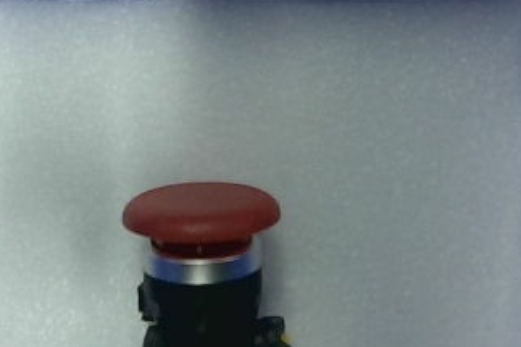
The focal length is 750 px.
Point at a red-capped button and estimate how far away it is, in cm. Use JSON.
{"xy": [192, 215], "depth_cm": 18.2}
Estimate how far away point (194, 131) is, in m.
0.206
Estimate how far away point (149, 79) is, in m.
0.204
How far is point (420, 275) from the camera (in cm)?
21.1
